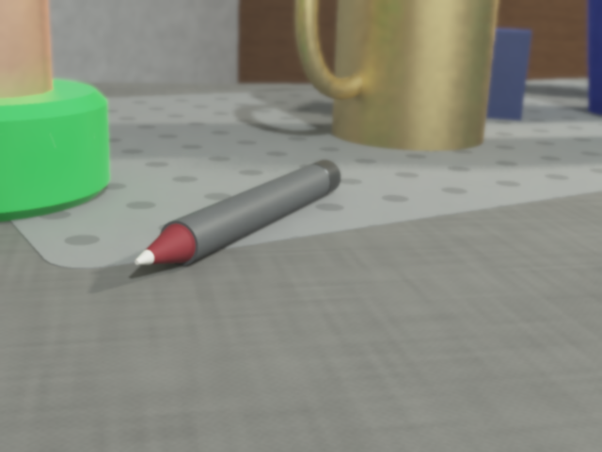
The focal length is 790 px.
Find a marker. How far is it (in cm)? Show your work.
Pixel: (240, 215)
Edge pixels: (228, 197), (246, 234)
Size in pixels = sqrt((246 - 228)**2 + (234 - 197)**2) = 41 px
Actual size ~ 1.2 cm
Distance from the camera = focal length * actual size / size in pixels = 790 * 1.2 / 41 = 23.1 cm
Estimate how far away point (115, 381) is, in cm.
14.6
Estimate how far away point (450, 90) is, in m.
0.36
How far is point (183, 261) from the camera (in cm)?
20.4
